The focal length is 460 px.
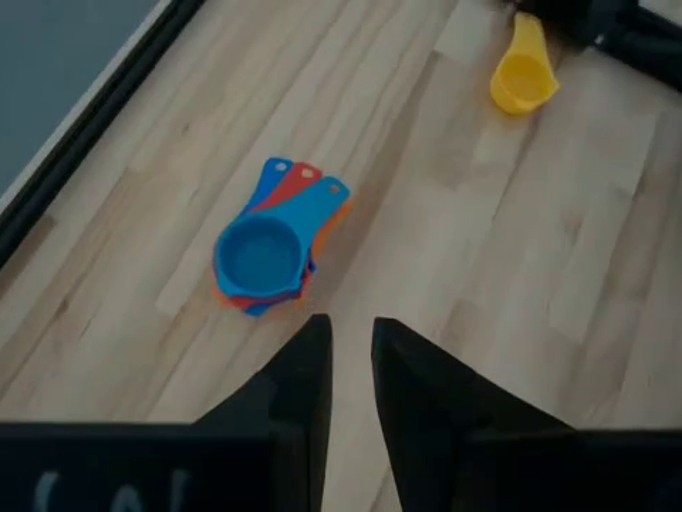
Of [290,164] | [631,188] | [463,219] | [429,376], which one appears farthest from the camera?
[631,188]

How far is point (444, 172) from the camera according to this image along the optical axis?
1.639 ft

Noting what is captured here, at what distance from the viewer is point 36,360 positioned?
375 mm

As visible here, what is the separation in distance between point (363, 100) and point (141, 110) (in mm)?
233

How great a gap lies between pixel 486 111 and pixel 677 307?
295mm

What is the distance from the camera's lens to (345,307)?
0.439 meters

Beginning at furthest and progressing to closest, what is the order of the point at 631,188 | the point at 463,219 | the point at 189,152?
the point at 631,188
the point at 463,219
the point at 189,152

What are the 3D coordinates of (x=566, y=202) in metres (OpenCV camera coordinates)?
(0.247, -0.058, 0.518)

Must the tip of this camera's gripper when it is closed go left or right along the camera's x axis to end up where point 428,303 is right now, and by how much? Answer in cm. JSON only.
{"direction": "right", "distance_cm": 8.1}

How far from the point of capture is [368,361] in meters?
0.429

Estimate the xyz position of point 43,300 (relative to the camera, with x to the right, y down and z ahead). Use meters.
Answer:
(-0.262, 0.040, 0.389)

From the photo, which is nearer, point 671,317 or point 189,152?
point 189,152

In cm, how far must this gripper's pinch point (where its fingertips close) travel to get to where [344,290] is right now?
33.4

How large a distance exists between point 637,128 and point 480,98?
0.199 meters

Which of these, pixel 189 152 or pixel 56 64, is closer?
pixel 189 152

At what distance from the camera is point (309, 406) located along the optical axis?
0.066 meters

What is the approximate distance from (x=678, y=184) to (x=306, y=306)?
463 mm

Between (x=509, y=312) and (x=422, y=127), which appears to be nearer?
(x=509, y=312)

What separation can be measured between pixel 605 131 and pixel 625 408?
1.026 ft

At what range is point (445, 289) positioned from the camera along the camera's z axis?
46.3 centimetres

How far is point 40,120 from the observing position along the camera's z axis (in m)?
1.291

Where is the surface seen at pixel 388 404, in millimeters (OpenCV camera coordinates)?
(9, 30, 92)

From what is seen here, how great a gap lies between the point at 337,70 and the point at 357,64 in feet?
0.082

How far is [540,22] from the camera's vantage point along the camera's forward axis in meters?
0.568

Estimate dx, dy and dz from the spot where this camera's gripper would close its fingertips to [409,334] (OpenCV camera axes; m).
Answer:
(0.010, -0.004, -0.014)

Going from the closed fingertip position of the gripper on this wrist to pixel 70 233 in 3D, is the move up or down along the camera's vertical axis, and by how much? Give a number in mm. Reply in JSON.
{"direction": "up", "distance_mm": 40}

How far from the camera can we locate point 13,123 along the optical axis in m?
1.275
